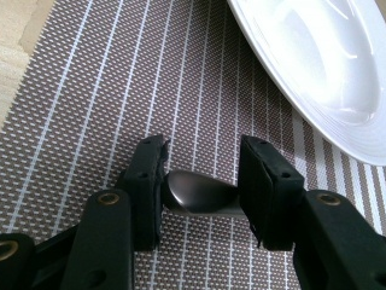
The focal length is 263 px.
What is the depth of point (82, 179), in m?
0.10
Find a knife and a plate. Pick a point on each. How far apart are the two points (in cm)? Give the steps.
Knife: at (199, 195), depth ≈ 8.9 cm
Plate: at (341, 78), depth ≈ 21.9 cm
Gap in the image plane ≈ 14.9 cm
Depth gap = 21.9 - 8.9 = 13.0 cm
Total distance = √(gap in the image plane² + depth gap²) = √(14.9² + 13.0²) = 19.8 cm
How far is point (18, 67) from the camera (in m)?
0.09
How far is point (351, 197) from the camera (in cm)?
19.1
